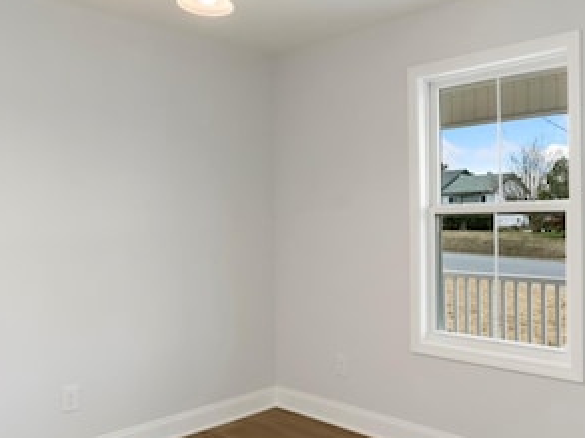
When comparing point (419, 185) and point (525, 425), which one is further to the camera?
point (419, 185)

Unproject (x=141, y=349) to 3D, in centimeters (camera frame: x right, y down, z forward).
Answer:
(-85, 76, 356)

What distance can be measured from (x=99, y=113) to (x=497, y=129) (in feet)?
7.24

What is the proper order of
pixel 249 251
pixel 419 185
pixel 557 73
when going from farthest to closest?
pixel 249 251, pixel 419 185, pixel 557 73

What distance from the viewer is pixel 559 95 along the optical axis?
264 centimetres

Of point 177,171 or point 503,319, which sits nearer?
point 503,319

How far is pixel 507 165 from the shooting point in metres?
2.89

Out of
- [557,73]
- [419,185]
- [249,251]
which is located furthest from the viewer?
[249,251]

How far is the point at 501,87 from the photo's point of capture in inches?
115

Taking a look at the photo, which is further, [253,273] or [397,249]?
[253,273]

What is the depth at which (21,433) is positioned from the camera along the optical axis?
316 centimetres

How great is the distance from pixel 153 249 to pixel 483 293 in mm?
1957

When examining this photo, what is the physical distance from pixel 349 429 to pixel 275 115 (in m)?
2.17

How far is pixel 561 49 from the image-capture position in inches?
99.1

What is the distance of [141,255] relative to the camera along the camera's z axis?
3.56m

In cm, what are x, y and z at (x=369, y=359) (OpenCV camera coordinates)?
(49, 86, 348)

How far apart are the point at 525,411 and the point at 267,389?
1943mm

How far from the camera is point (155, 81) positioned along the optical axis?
11.8 ft

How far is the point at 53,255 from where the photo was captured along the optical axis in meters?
3.26

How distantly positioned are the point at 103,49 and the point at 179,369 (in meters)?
1.93

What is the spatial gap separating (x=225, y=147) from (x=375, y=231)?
1.18 m

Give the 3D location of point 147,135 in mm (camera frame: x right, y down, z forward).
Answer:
(-826, -500, 3582)

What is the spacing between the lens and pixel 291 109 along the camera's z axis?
158 inches
